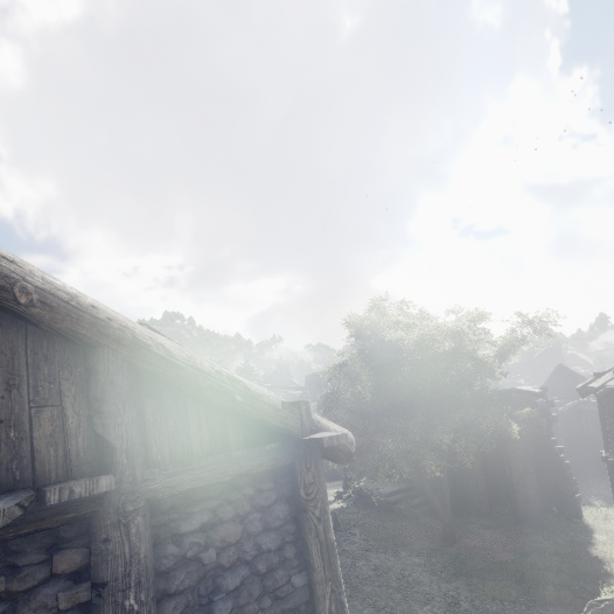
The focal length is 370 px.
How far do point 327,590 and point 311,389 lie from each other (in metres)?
41.6

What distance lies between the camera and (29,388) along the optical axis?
355 cm

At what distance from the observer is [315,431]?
5276 mm

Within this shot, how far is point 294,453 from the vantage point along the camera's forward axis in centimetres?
502

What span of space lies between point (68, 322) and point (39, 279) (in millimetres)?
470

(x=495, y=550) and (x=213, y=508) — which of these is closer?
(x=213, y=508)

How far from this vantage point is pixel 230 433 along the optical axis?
4.66m

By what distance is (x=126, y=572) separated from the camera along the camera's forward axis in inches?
134

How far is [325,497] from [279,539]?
2.61 ft

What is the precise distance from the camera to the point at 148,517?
12.3ft

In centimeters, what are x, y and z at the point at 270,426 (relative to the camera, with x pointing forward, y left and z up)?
(491, 47, -161)

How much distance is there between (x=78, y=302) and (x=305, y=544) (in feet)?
13.0

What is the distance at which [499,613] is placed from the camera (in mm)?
10354

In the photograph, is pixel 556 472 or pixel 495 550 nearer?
pixel 495 550

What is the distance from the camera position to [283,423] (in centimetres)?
498

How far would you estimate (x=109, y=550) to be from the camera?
3403 millimetres

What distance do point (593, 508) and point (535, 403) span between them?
8.92m

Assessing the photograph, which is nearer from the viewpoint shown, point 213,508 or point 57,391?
point 57,391

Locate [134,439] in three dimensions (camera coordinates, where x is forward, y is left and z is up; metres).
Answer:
(3.85, 1.74, -1.37)

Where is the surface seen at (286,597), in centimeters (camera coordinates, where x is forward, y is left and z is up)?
(442, 24, -359)

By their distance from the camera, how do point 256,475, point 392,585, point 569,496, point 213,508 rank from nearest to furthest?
point 213,508, point 256,475, point 392,585, point 569,496

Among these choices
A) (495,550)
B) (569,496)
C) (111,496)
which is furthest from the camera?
(569,496)

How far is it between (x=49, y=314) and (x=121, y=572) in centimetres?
247
